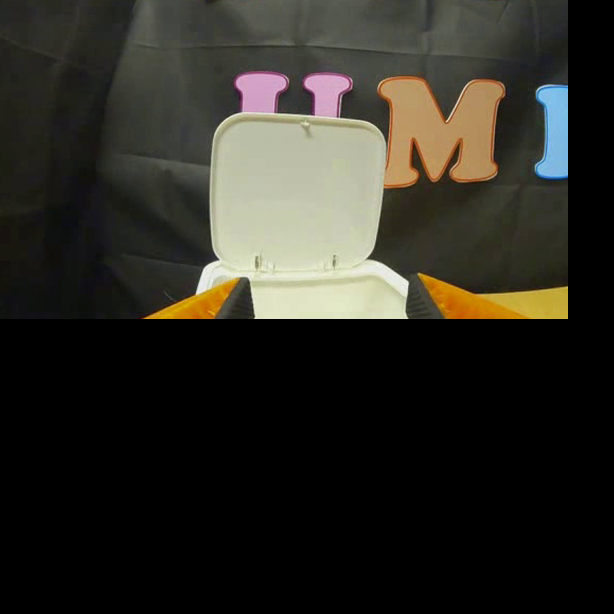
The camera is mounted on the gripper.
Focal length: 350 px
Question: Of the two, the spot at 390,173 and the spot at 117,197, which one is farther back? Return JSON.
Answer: {"answer": "spot at 117,197"}

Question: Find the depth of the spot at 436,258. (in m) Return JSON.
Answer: {"answer_m": 0.761}

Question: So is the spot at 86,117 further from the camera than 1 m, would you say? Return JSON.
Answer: {"answer": false}

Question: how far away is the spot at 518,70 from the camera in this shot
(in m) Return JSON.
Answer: {"answer_m": 0.655}

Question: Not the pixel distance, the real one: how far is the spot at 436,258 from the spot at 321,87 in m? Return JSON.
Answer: {"answer_m": 0.572}

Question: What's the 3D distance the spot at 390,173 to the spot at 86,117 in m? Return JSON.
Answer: {"answer_m": 0.815}

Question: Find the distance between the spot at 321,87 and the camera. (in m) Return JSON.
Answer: {"answer_m": 0.787}

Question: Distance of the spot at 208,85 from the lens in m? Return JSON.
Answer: {"answer_m": 0.867}

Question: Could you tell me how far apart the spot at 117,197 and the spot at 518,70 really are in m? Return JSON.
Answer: {"answer_m": 1.152}

